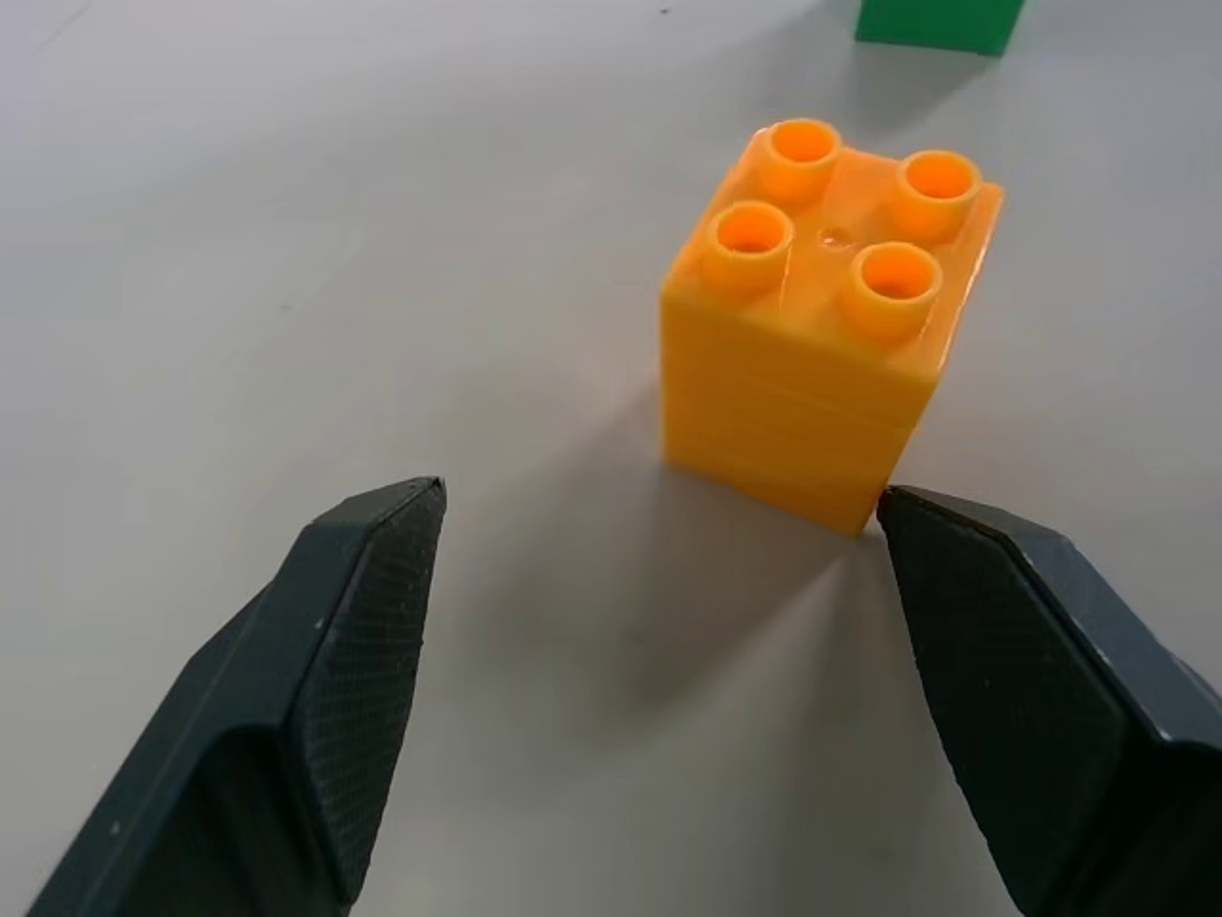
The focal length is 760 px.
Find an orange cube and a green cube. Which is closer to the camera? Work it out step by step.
Orange cube: pixel (816, 291), depth ≈ 8.8 cm
Green cube: pixel (944, 29), depth ≈ 15.9 cm
Compare the depths: 8.8 < 15.9
Answer: orange cube
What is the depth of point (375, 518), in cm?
7.8
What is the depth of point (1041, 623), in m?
0.07
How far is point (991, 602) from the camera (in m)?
0.07
